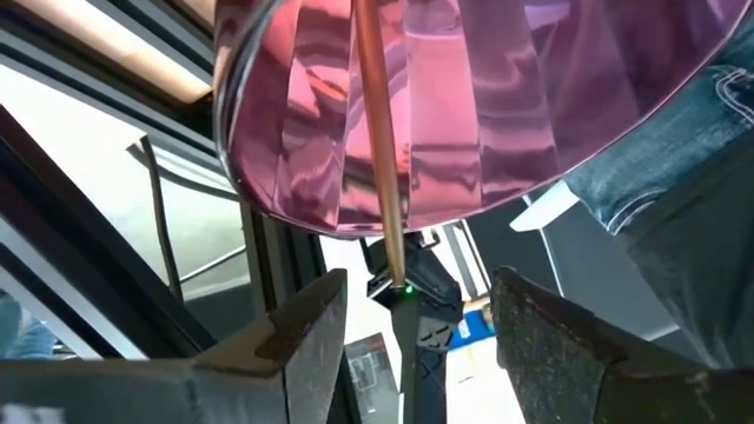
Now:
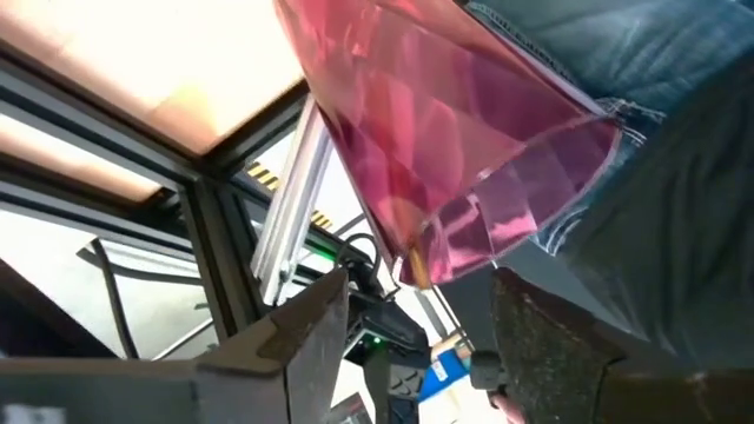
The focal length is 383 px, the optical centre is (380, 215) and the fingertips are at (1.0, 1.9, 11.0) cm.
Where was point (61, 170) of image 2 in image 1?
[111, 54]
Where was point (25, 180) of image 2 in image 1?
[76, 60]
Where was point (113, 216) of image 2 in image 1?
[163, 114]
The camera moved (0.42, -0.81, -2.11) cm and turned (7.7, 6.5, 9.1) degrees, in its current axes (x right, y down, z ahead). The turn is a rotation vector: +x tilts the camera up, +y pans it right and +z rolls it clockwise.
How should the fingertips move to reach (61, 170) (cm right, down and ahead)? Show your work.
In image 1: (111, 54)
Lens distortion: small
Without the rotation = (111, 54) rotated by (-7.7, -6.5, -9.1) degrees = (33, 149)
Parallax in x = 33 - 61 = -28 px
Pixels from centre = 33 - 380 = -347 px
Depth = (focal length * move right - pixels from centre * move ahead) / parallax = (383 * 0.42 - (-347) * (-2.11)) / (-28) = (160.86 - 732.17) / (-28) = -571.31 / (-28) = 20.4 cm
Right of the camera: about -17.2 cm
Down from the camera: about -2.5 cm
From the fingertips = (right, down, depth) - fingertips = (-17.2, -2.5, 20.4) - (1.0, 1.9, 11.0) = (-18.2, -4.4, 9.4) cm
Would the fingertips close on that exact spot? no
